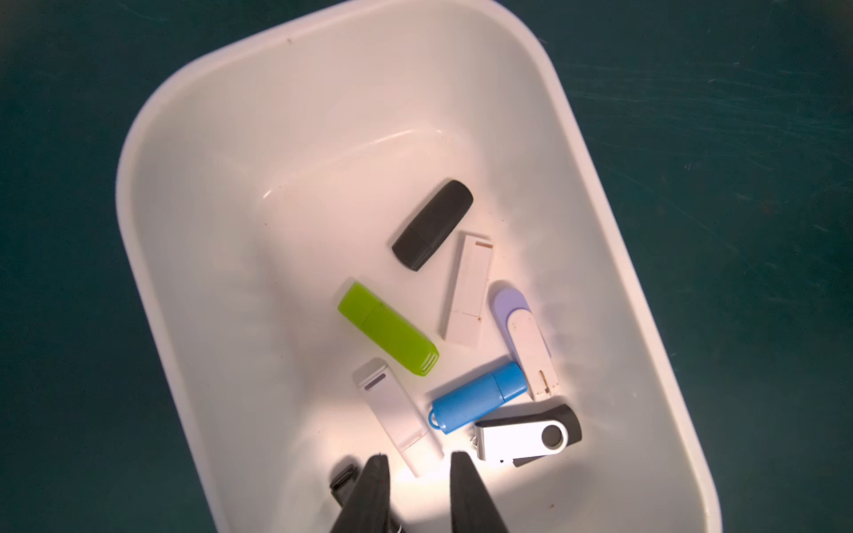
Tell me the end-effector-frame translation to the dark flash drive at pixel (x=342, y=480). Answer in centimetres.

4.2 centimetres left, 7.2 centimetres down, 3.3 centimetres forward

